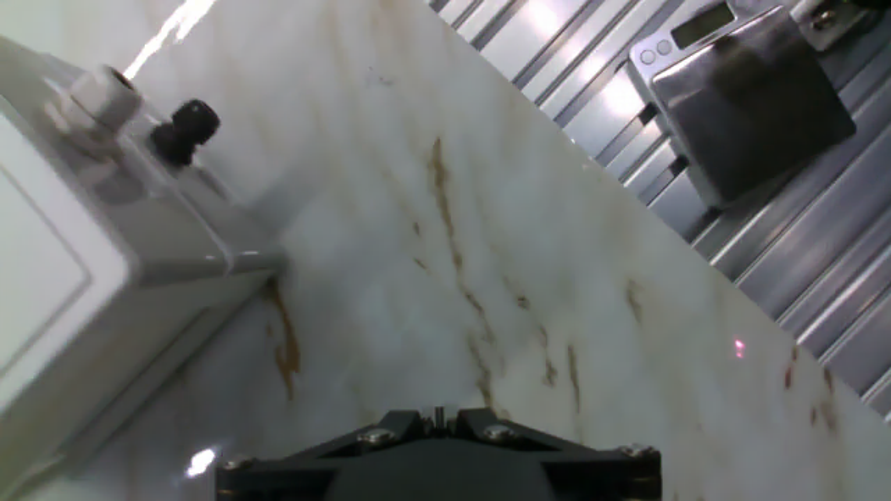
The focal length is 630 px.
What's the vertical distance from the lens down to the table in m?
0.439 metres

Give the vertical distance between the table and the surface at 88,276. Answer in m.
0.199 metres

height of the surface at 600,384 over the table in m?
0.000 metres

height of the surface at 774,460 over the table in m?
0.000 metres

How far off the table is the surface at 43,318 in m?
0.200 metres

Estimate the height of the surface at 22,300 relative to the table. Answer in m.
0.199 metres

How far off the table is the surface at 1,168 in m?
0.199 metres

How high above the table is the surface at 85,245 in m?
0.199 metres

